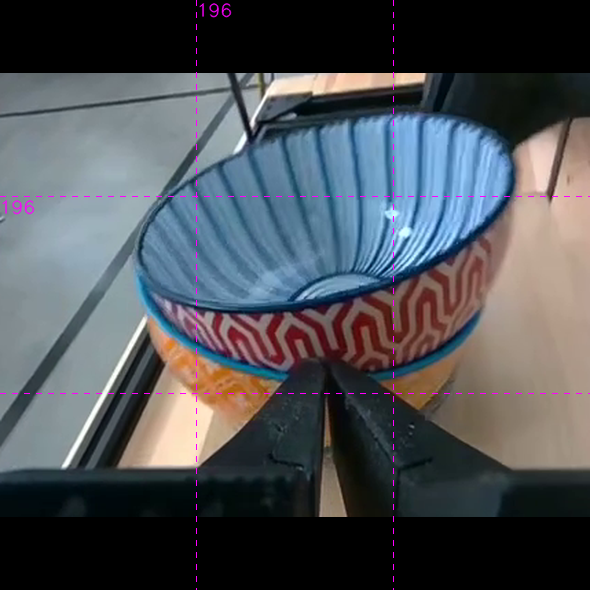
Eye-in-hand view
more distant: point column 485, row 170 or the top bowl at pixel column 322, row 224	The top bowl at pixel column 322, row 224
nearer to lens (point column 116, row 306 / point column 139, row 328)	Point column 139, row 328
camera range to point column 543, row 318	0.245 meters
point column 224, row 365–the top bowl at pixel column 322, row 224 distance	0.100 meters
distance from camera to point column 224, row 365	0.116 meters
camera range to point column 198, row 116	2.685 meters
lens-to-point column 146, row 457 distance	0.287 meters
